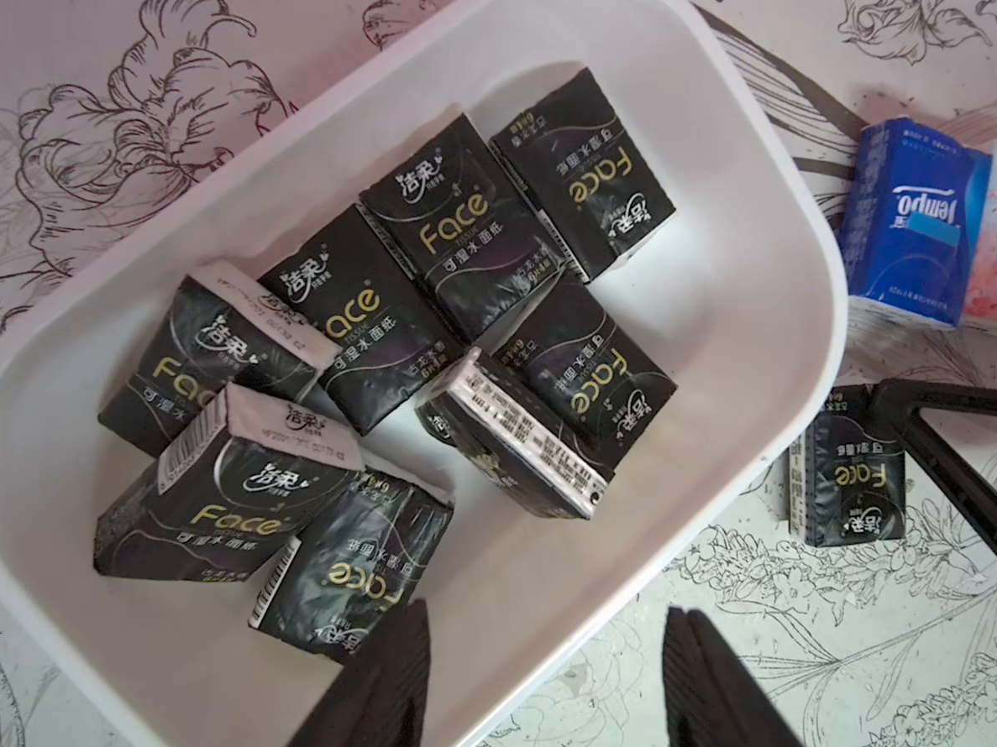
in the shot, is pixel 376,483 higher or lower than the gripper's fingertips Higher
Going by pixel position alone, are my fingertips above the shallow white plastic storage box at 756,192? No
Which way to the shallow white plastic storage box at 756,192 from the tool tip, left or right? Right
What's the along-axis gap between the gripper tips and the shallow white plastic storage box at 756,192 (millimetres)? 131 millimetres
